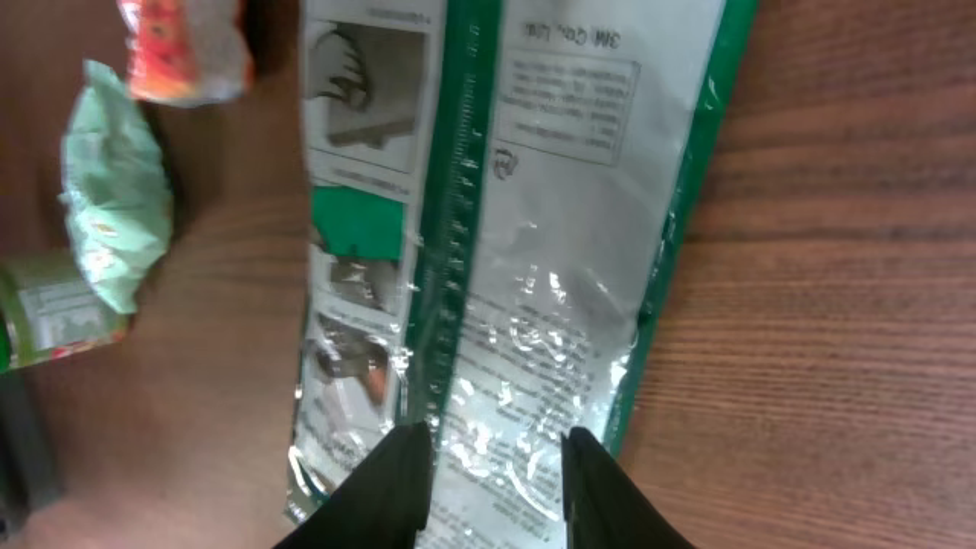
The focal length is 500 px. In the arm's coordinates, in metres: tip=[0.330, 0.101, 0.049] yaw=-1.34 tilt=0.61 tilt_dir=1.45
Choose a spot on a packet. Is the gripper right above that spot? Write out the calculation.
Packet: at (516, 116)
Going straight down, the gripper lands at: (576, 373)
Gap right in the picture ≈ -0.018 m
Gap up in the picture ≈ 0.065 m
Picture right, in the arm's axes = (cos(yaw), sin(yaw)) = (cos(-1.34), sin(-1.34)) = (0.229, -0.973)
Picture up, in the arm's axes = (-sin(yaw), cos(yaw)) = (0.973, 0.229)
Move = gap right × picture right + gap up × picture up = -0.018 × (0.229, -0.973) + 0.065 × (0.973, 0.229) = (0.059, 0.032) m
New position = tip + move = (0.330, 0.101) + (0.059, 0.032) = (0.389, 0.133) m
Distance to move = √(0.059² + 0.032²) = 0.067 m
Lined up (within 0.02 m)? 0.067 ≥ 0.02, so no
